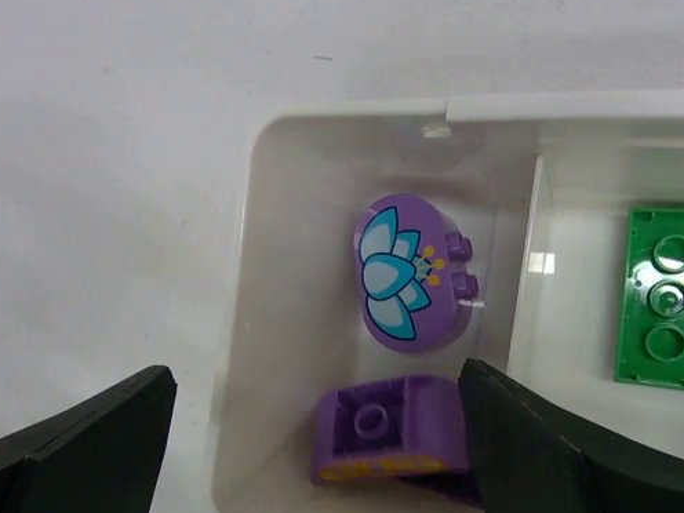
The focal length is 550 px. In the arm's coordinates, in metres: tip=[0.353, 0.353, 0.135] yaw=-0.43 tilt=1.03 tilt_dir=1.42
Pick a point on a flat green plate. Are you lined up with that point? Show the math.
Flat green plate: pixel (675, 294)
Where the gripper would land if lowered vertically: (422, 367)
Offset right in the picture ≈ 0.097 m
Offset up in the picture ≈ 0.025 m
Picture right, in the arm's axes = (cos(yaw), sin(yaw)) = (cos(-0.43), sin(-0.43)) = (0.909, -0.417)
Picture up, in the arm's axes = (-sin(yaw), cos(yaw)) = (0.417, 0.909)
Move = offset right × picture right + offset up × picture up = 0.097 × (0.909, -0.417) + 0.025 × (0.417, 0.909) = (0.099, -0.018) m
Target = tip + move = (0.353, 0.353) + (0.099, -0.018) = (0.452, 0.335) m
Length of the move = √(0.099² + (-0.018)²) = 0.101 m
Lined up (within 0.02 m)? 0.101 ≥ 0.02, so no
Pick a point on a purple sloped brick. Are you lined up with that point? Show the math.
Purple sloped brick: pixel (386, 432)
Where the gripper would land if lowered vertically: (422, 367)
Offset right in the picture ≈ -0.001 m
Offset up in the picture ≈ -0.024 m
Picture right, in the arm's axes = (cos(yaw), sin(yaw)) = (cos(-0.43), sin(-0.43)) = (0.909, -0.417)
Picture up, in the arm's axes = (-sin(yaw), cos(yaw)) = (0.417, 0.909)
Move = offset right × picture right + offset up × picture up = -0.001 × (0.909, -0.417) + (-0.024) × (0.417, 0.909) = (-0.011, -0.021) m
Target = tip + move = (0.353, 0.353) + (-0.011, -0.021) = (0.342, 0.332) m
Length of the move = √((-0.011)² + (-0.021)²) = 0.024 m
Lined up (within 0.02 m)? 0.024 ≥ 0.02, so no
